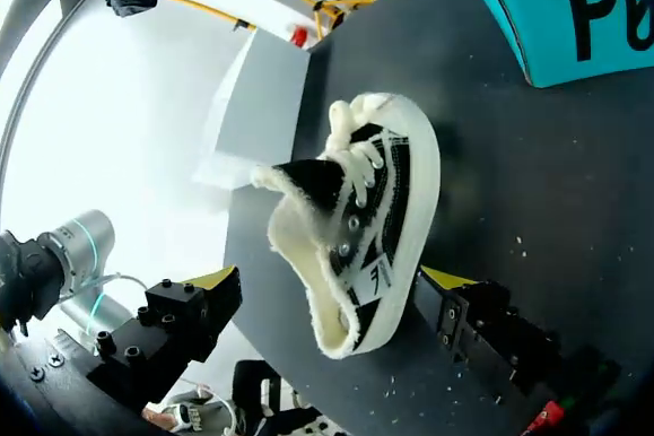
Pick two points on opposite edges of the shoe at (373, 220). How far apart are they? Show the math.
True size: about 15.0 cm
Edge pixels: (273, 248), (436, 203)
Size in the image = sqrt((436 - 273)^2 + (248 - 203)^2) = 169 px
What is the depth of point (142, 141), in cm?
113.6
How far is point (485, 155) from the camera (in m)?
0.166
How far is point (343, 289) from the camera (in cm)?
15.0
